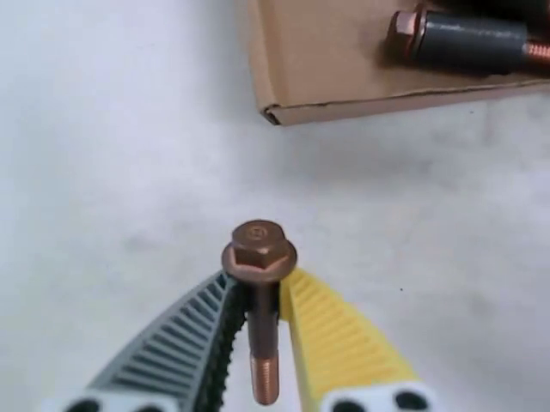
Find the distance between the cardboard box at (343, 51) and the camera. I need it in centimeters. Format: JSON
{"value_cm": 16.0}

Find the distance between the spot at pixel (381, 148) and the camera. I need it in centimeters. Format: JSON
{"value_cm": 15.8}

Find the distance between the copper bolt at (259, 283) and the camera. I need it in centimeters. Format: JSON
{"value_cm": 11.6}

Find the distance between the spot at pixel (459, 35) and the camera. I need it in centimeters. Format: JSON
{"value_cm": 13.9}

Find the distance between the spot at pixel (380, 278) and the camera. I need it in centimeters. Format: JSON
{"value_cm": 16.2}

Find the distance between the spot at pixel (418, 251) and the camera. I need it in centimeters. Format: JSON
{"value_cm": 15.9}

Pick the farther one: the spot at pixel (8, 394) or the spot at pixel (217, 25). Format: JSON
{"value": "spot at pixel (8, 394)"}

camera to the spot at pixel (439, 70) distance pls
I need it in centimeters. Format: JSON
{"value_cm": 15.3}

